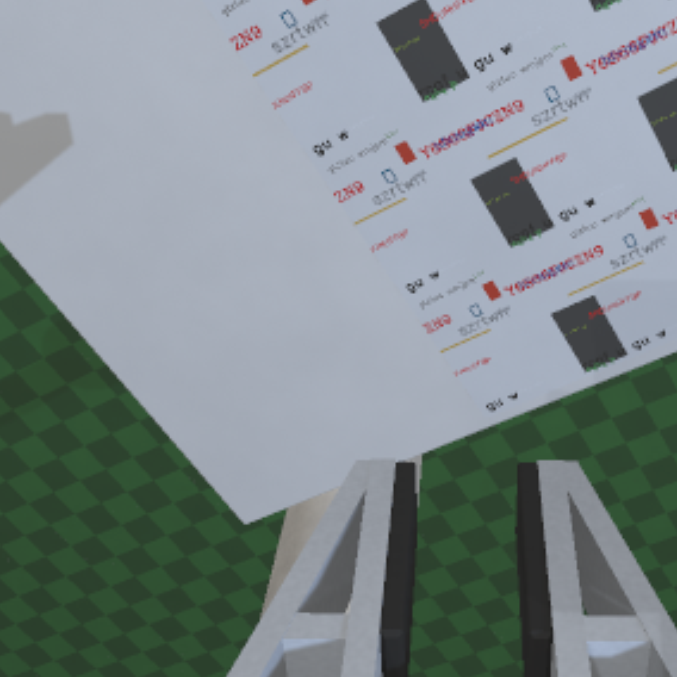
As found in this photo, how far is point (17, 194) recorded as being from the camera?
1.439ft

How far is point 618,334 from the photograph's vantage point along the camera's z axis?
439 millimetres

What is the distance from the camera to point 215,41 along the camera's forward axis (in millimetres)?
388

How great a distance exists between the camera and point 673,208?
0.401 m

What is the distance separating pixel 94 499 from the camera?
1757 millimetres

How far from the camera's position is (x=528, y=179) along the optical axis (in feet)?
1.320
